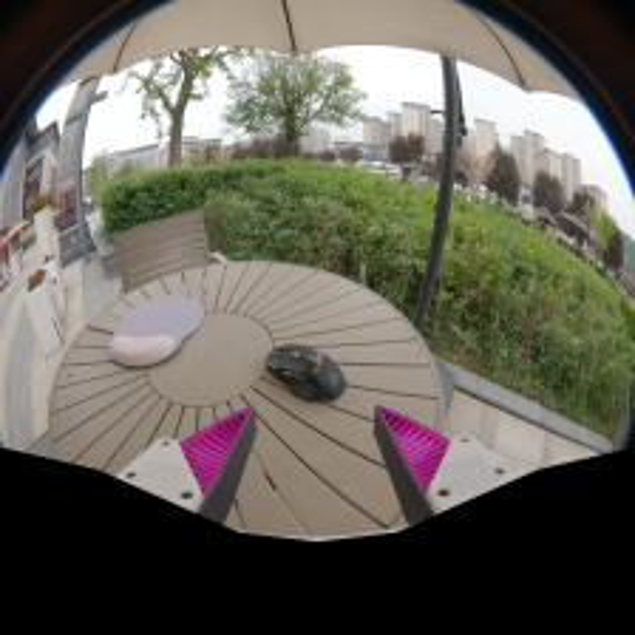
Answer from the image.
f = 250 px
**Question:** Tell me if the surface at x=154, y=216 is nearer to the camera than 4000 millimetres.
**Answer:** Yep.

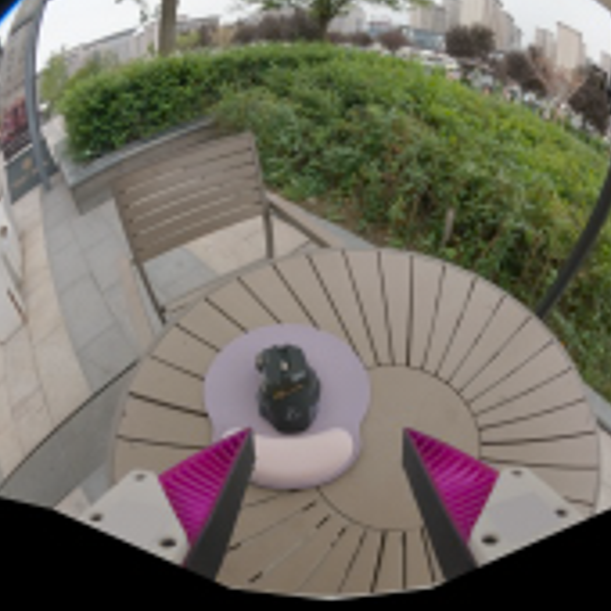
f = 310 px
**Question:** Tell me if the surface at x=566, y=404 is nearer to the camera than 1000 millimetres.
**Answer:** Yep.

